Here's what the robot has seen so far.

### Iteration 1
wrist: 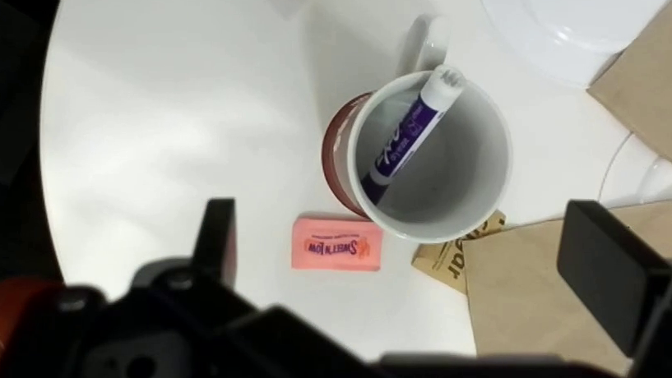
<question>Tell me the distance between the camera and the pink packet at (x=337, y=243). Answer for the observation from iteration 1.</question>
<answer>Around 16.5 inches</answer>

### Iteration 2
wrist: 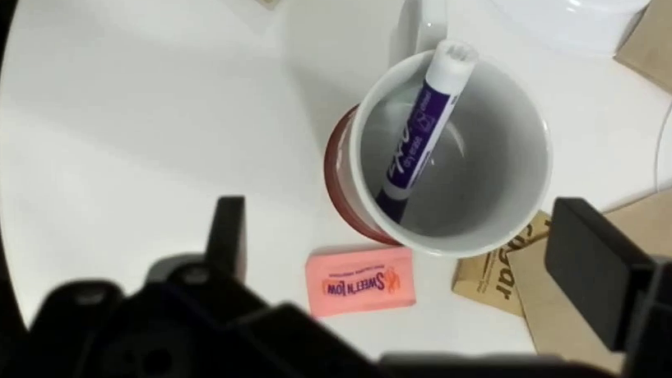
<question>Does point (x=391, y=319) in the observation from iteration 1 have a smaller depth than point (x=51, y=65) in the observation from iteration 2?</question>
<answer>No</answer>
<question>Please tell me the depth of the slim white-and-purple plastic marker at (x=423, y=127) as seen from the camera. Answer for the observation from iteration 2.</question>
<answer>Around 11.2 inches</answer>
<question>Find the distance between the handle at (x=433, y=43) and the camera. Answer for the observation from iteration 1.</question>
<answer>Around 13.2 inches</answer>
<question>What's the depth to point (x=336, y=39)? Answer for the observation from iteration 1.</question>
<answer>Around 16.4 inches</answer>
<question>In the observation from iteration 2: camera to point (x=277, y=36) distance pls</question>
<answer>Around 14.2 inches</answer>
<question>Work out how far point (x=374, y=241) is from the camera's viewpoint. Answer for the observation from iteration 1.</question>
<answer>Around 16.8 inches</answer>
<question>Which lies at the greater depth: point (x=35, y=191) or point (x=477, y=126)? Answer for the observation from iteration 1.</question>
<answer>Point (x=35, y=191)</answer>
